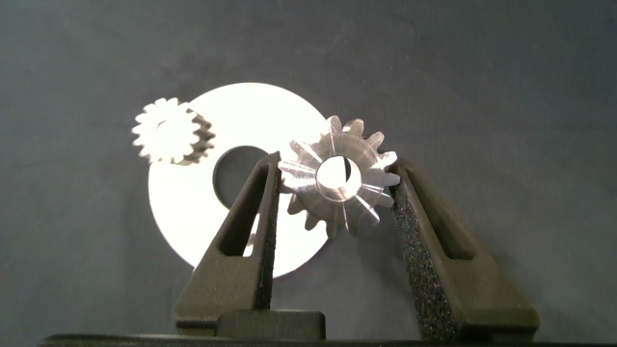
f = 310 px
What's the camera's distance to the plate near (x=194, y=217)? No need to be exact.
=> 218 millimetres or so.
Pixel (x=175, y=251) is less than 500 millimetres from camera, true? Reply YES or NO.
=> YES
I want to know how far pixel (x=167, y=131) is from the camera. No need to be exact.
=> It's about 193 millimetres away.
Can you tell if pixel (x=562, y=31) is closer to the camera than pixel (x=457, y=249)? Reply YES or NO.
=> NO
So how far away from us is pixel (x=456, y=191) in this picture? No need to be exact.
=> Somewhere near 227 millimetres.
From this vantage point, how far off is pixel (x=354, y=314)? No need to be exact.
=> About 226 millimetres from the camera.
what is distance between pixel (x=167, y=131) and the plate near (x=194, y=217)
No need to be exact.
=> approx 63 millimetres
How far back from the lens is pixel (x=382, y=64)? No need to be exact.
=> About 232 millimetres.
